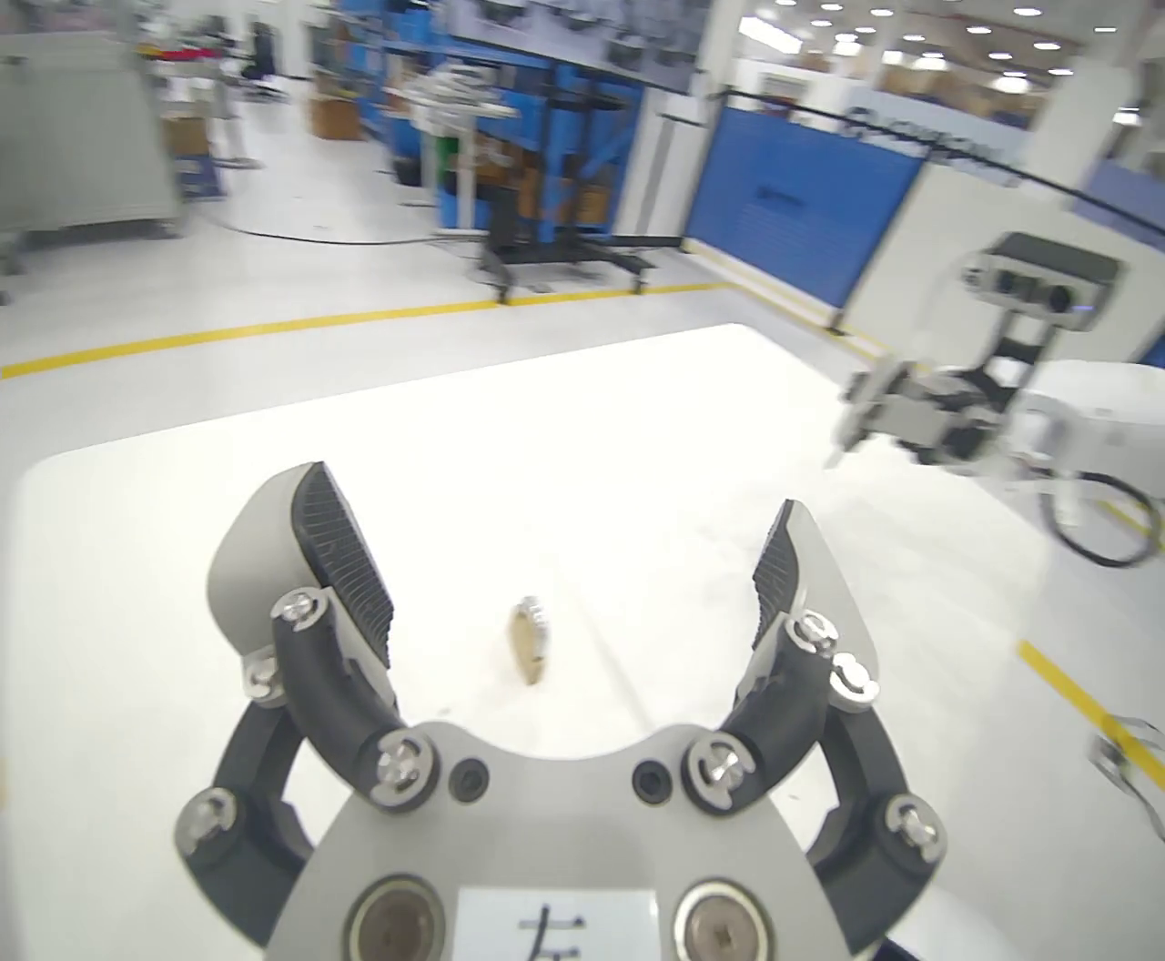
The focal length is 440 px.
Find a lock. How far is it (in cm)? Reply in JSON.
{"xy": [530, 639], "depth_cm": 28.0}
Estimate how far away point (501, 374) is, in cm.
53.6
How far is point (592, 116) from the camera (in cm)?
220.2
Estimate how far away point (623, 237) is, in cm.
312.7
